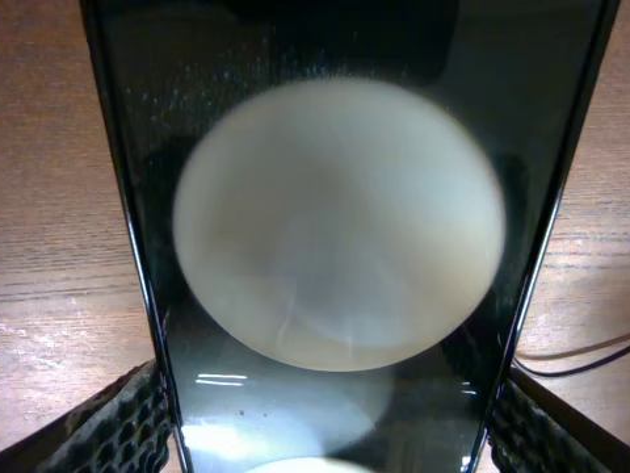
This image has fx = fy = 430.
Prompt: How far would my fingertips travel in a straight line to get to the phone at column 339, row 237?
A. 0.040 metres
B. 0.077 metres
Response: A

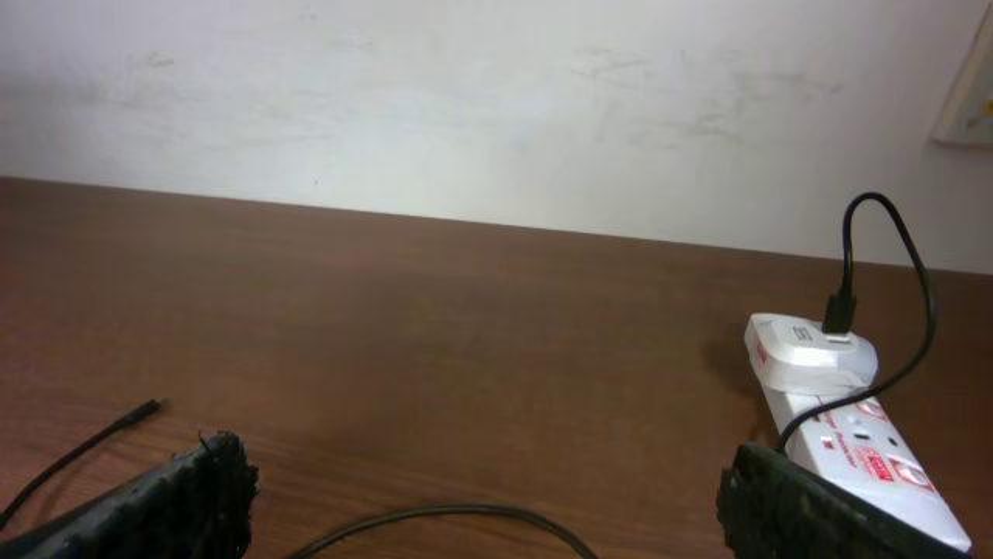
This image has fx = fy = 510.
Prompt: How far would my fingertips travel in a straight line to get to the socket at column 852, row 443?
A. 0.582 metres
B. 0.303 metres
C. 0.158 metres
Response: B

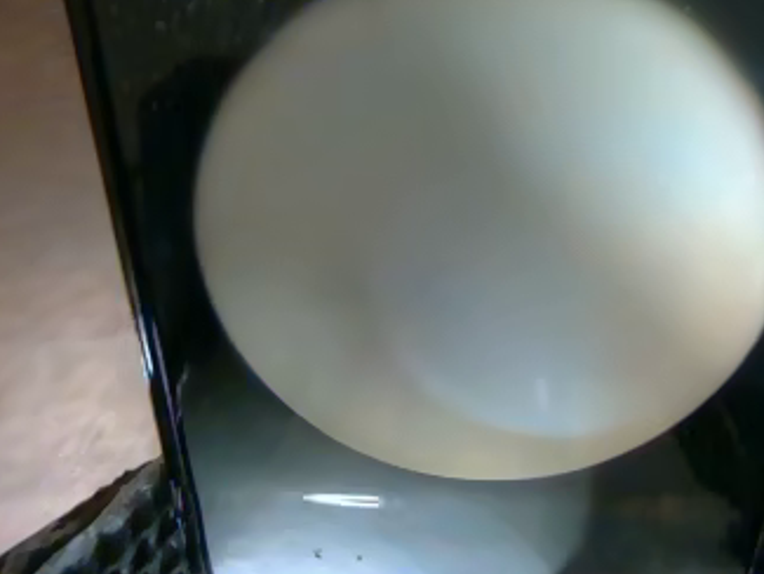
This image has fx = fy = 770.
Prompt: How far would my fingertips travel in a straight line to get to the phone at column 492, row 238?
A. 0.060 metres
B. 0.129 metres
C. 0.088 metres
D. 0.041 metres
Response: D

